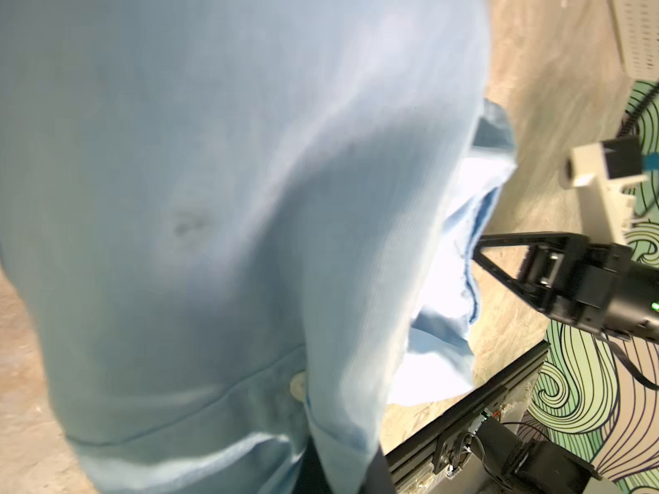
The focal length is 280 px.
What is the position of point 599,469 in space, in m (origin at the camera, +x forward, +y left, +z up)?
(0.575, -0.595, -0.457)

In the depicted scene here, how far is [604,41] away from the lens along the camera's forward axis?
32.4cm

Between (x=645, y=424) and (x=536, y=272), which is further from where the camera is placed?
(x=645, y=424)

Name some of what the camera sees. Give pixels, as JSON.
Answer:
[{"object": "pale button", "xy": [297, 383]}, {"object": "shirt", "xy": [206, 205]}]

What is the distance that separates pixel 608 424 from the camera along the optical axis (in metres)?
0.555

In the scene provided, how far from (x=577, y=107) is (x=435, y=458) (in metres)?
0.481

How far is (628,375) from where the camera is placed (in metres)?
0.522

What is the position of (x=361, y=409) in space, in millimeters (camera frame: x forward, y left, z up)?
(74, -9, -41)

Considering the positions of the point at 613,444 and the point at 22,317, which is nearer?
the point at 22,317

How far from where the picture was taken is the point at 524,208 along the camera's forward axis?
0.333 metres

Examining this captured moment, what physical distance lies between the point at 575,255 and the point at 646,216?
1.573 feet

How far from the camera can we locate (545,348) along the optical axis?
23.65 inches

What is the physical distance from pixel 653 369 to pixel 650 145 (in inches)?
15.28

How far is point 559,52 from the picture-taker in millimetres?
277

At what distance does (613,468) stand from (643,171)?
2.313ft

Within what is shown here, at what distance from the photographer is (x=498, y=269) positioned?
245 mm

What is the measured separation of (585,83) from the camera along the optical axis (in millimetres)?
329
